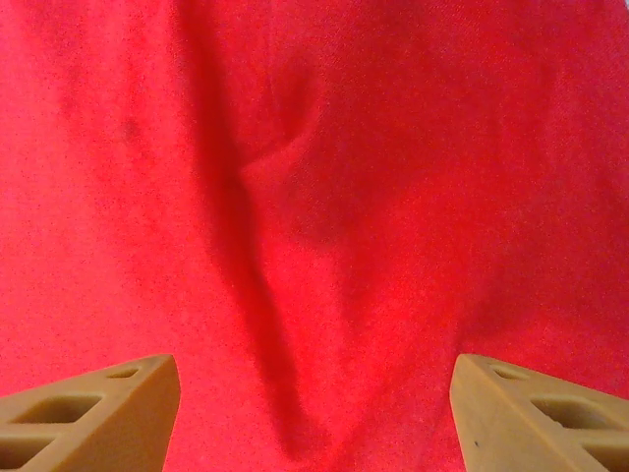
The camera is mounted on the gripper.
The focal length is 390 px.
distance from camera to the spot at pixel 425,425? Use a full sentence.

From where the picture was taken, the spot at pixel 425,425 is about 12.7 cm away.

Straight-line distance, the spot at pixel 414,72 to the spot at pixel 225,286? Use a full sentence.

The segment joining the spot at pixel 414,72 and the spot at pixel 225,286 has a length of 9.6 cm.

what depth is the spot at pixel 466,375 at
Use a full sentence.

Measured from the camera, the spot at pixel 466,375 is 8.6 cm away.

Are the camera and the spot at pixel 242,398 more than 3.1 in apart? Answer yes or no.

yes

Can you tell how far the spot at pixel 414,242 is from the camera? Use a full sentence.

The distance from the camera to the spot at pixel 414,242 is 11.9 cm.

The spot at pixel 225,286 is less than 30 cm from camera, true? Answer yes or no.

yes

